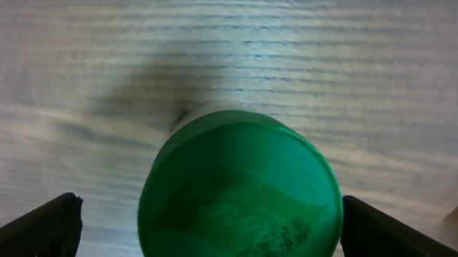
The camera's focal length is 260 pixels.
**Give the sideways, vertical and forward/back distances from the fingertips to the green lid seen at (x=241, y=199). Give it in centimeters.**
Right: 0.7 centimetres / up: 2.1 centimetres / back: 1.8 centimetres

